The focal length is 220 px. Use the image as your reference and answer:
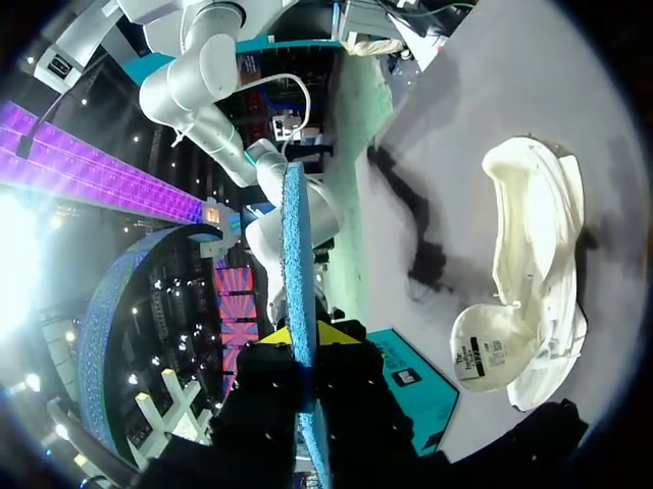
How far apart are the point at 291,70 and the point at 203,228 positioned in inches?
198.16

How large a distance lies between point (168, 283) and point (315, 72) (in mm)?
6604

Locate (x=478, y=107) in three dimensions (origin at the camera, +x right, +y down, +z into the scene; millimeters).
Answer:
(232, -199, 202)

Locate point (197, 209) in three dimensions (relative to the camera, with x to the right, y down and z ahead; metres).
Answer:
(-3.970, -1.126, 6.218)

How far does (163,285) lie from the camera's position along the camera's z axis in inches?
186.90

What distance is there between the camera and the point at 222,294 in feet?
22.365

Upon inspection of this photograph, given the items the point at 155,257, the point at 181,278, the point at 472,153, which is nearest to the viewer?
the point at 472,153

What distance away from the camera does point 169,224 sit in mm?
5213

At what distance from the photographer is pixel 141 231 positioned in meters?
4.155

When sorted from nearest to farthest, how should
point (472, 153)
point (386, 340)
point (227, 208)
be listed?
point (472, 153) < point (386, 340) < point (227, 208)

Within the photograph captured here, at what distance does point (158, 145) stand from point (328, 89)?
4.856m

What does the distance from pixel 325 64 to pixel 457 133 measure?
4904 millimetres

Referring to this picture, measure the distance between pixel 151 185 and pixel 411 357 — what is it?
20.103 ft

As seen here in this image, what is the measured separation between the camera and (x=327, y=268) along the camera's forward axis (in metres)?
6.674

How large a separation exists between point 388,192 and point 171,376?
6.200 meters

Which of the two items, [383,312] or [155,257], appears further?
[155,257]

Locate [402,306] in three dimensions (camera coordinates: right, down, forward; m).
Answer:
(0.234, 0.175, 0.556)

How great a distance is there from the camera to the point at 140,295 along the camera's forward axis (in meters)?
3.781

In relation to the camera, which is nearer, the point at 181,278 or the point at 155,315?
the point at 155,315

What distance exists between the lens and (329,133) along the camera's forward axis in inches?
183.74

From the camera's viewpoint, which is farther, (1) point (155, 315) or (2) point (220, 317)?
(2) point (220, 317)

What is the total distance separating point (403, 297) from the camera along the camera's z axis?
0.547 metres

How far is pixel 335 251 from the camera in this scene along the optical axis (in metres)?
5.490
